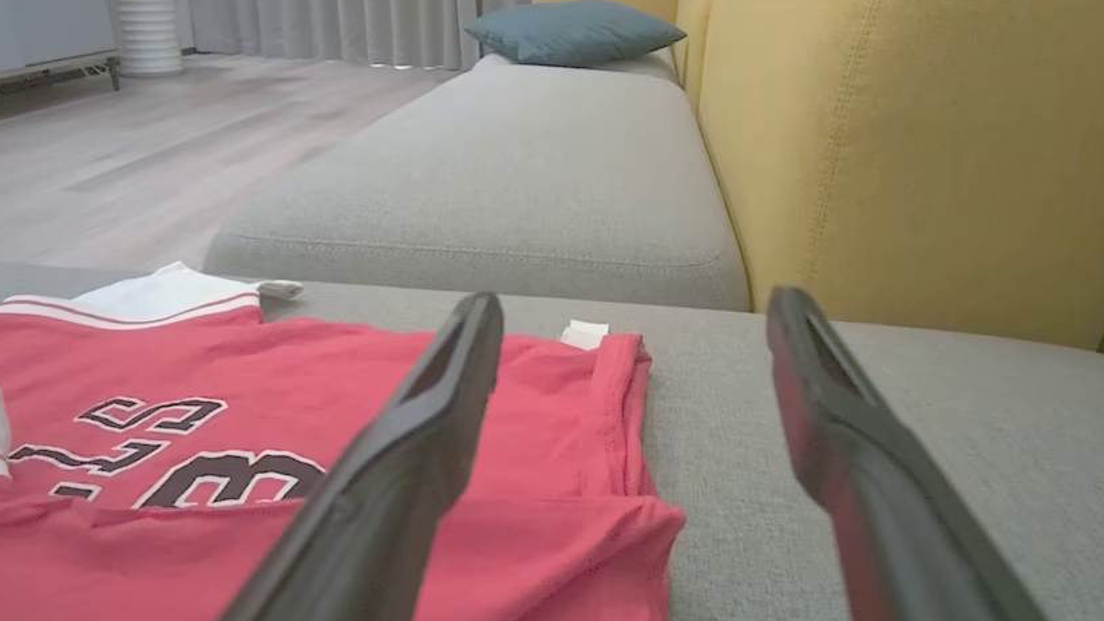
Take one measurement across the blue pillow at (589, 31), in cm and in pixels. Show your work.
True size ≈ 53.7 cm
Edges: (479, 41), (675, 25)
Size in the image = √((675 - 479)² + (41 - 25)²) = 197 px
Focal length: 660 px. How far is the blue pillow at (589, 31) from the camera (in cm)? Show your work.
Depth = focal length × true size / size in the image = 660 × 53.7 / 197 = 179.9 cm
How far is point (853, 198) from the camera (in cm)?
55.9
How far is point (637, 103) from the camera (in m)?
1.23
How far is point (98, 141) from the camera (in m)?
2.06
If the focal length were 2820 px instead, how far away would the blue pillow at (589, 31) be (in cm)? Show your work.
Depth = focal length × true size / size in the image = 2820 × 53.7 / 197 = 768.7 cm
